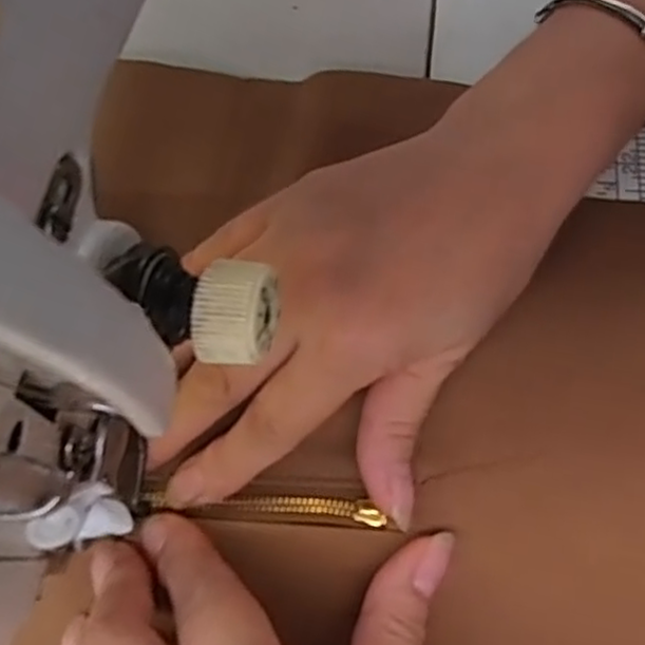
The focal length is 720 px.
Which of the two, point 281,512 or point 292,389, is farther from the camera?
point 281,512

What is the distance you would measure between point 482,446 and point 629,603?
6.3 cm

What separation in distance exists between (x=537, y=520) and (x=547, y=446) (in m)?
0.024

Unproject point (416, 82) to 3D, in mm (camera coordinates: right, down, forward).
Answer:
(40, -103, 296)

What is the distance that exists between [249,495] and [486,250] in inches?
4.52

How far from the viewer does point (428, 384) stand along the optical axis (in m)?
0.238

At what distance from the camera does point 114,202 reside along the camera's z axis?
11.73 inches

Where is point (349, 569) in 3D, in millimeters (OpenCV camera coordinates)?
(11, 77, 250)

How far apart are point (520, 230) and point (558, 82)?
0.053 metres

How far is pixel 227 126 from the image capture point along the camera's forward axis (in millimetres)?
304

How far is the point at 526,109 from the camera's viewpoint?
218 mm

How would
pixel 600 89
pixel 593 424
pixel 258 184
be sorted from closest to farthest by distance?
pixel 600 89 < pixel 593 424 < pixel 258 184

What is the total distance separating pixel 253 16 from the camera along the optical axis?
0.328m

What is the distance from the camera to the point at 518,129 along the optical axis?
0.217 m

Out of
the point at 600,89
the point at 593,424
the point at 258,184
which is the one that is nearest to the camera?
the point at 600,89

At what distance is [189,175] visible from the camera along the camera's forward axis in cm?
29.9

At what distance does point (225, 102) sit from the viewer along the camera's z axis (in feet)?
1.010

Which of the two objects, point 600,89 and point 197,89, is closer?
point 600,89

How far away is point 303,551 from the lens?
0.834 ft

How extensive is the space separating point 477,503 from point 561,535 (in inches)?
1.10

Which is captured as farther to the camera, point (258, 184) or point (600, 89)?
point (258, 184)

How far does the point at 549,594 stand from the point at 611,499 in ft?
0.115

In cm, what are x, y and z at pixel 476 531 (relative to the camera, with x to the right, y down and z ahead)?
(5.0, 6.5, 24.0)
